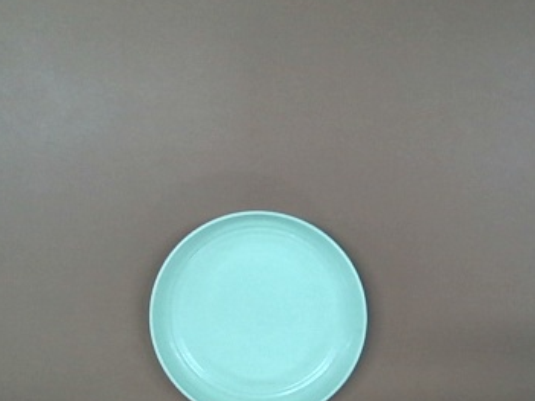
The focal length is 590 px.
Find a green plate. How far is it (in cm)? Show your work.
Pixel: (259, 299)
Opposite edges: (182, 241), (333, 392)
Size in the image = sqrt((333 - 182)^2 + (392 - 241)^2) = 214 px
Actual size ≈ 19.8 cm
Depth = focal length * actual size / size in the image = 590 * 19.8 / 214 = 54.6 cm
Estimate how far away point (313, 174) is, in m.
0.545
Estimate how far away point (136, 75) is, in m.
0.535
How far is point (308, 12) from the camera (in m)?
0.526
